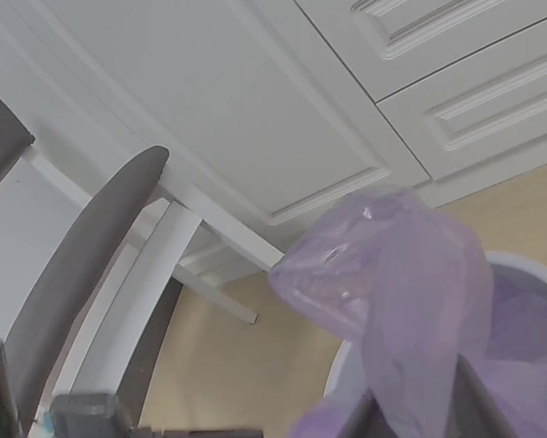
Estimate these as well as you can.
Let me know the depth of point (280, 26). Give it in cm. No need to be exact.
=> 43
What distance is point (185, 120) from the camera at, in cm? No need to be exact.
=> 60
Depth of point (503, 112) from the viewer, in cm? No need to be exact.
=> 41
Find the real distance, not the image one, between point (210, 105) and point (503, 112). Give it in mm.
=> 451
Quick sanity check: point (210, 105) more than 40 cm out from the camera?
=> Yep.
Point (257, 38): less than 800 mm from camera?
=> Yep.
